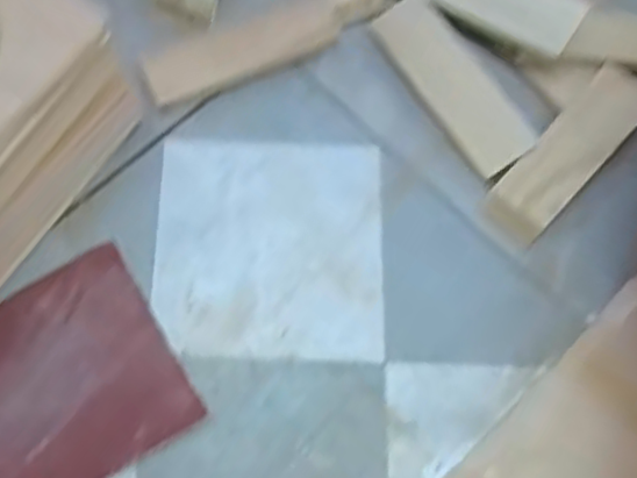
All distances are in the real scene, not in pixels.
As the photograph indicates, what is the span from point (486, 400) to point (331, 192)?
11.7cm

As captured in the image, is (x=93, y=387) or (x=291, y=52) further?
(x=291, y=52)

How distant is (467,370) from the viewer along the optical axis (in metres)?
0.34

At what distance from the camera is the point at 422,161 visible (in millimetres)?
374

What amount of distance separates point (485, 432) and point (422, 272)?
0.242 feet

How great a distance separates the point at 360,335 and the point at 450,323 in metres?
0.04

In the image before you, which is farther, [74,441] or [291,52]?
[291,52]

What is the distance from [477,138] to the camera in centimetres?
37.1

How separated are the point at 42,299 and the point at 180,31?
5.92 inches

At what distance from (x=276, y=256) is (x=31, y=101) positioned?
12.8cm

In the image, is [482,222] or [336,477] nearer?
[336,477]

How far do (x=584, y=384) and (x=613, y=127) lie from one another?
12.2cm

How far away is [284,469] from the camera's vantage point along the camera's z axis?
32.1cm

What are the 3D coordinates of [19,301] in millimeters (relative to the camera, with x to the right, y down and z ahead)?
(-134, 28, 334)

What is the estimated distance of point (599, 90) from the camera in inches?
14.83

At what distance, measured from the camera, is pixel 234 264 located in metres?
0.35

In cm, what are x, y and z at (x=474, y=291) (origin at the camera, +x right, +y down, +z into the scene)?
(7.1, 2.4, 35.5)

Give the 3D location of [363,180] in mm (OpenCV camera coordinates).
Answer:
(21, -28, 371)

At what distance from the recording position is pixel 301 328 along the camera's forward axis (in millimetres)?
342

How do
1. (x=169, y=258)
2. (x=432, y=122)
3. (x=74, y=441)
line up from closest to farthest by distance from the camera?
(x=74, y=441) < (x=169, y=258) < (x=432, y=122)

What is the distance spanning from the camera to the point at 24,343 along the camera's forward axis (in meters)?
0.33

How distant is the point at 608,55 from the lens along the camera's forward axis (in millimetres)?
380

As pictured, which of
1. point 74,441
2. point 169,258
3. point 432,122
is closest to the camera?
point 74,441
